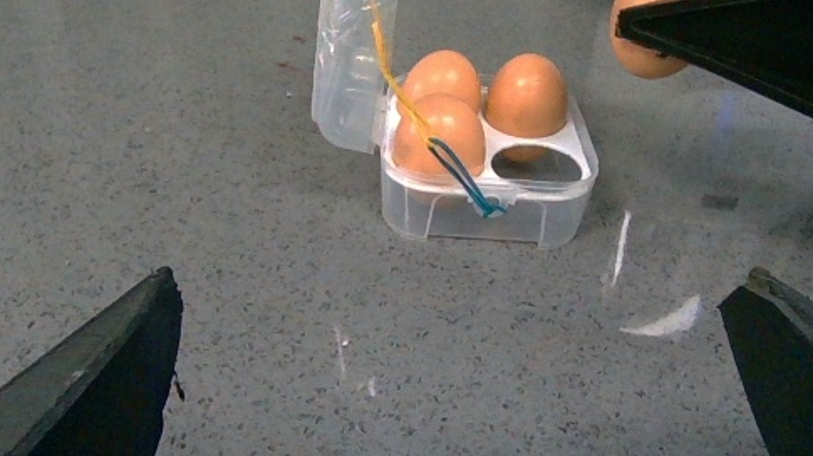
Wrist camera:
With respect to the gripper tips, the lateral displacement of the box near column 540, row 193 is 0.056m to the right.
The distance between the camera and the box near column 540, row 193 comes out to 0.293m.
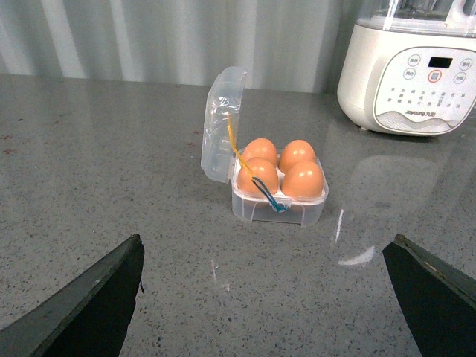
With respect to the gripper tips, the lateral displacement of the box near column 220, row 165 is 0.025m to the left.
The distance between the camera and the egg near column 298, row 152 comes out to 0.331m.
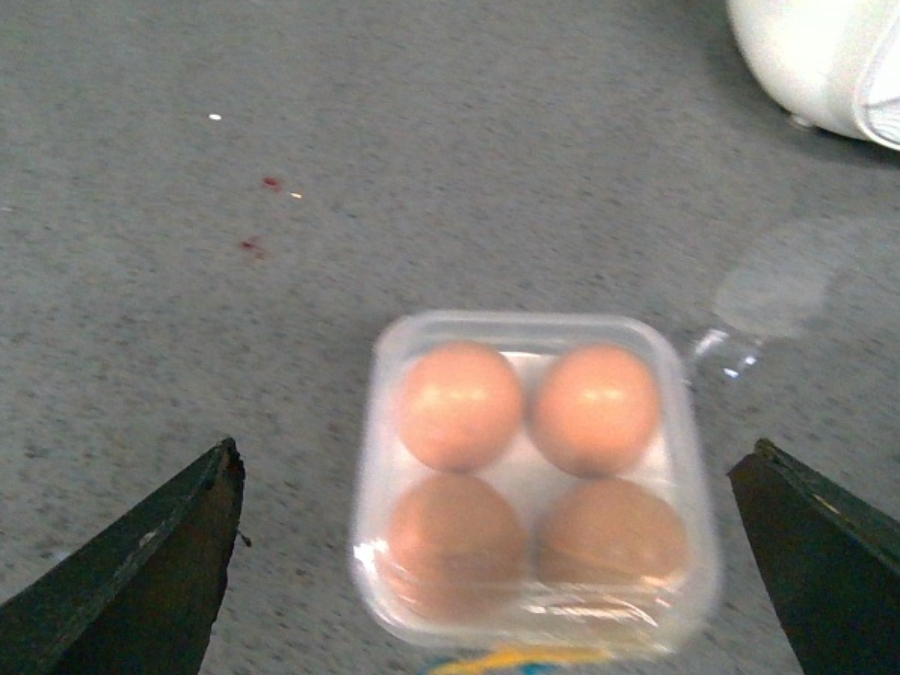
With respect to the gripper tips, the lateral displacement of the egg near column 459, row 394 is 0.001m to the left.
The distance between the camera and the box near column 511, row 551 comes out to 0.164m.
